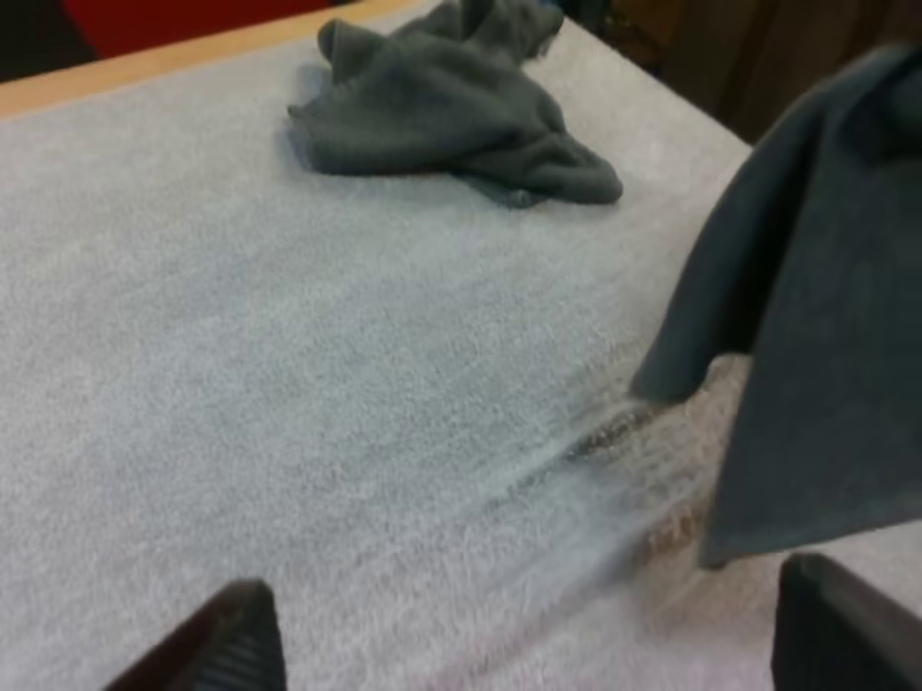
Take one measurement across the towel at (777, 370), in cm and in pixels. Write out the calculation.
Real span ≈ 17.5 cm
Edge pixels: (777, 125), (777, 549)
Span in pixels = 549 − 125 = 424 px
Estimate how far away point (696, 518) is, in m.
0.478
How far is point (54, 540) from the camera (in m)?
0.412
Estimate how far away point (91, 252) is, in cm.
53.6
